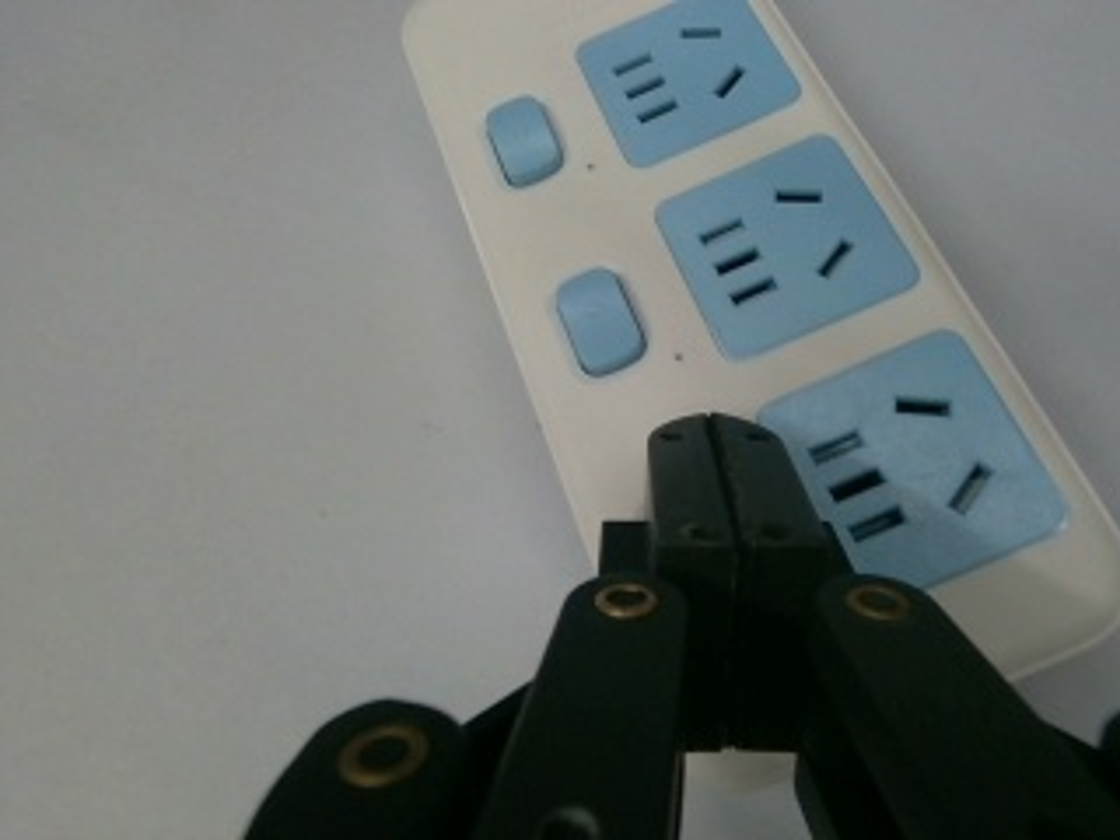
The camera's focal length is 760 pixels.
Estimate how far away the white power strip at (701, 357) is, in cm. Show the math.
Physical size ≈ 7.0 cm
Opposite edges: (553, 454), (914, 219)
Size in pixels = sqrt((914 - 553)^2 + (454 - 219)^2) = 431 px
Distance from the camera = focal length * physical size / size in pixels = 760 * 7.0 / 431 = 12.3 cm
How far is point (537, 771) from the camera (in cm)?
5.1
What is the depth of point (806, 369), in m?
0.117
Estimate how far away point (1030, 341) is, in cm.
14.3
